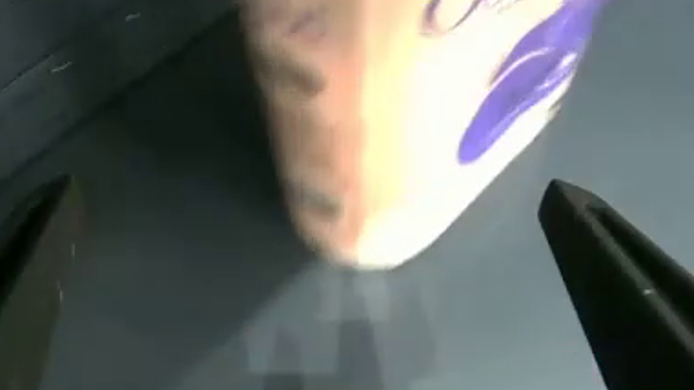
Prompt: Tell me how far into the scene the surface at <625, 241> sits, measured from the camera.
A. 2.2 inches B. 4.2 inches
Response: B. 4.2 inches

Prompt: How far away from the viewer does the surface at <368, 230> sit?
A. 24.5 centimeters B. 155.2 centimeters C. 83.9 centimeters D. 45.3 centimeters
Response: A. 24.5 centimeters

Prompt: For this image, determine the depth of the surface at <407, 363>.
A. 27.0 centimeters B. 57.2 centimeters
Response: A. 27.0 centimeters

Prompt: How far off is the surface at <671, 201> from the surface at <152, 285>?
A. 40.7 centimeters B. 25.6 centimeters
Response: B. 25.6 centimeters

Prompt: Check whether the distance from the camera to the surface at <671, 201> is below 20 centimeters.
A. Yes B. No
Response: B. No

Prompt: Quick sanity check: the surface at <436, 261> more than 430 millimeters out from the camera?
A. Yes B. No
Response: B. No

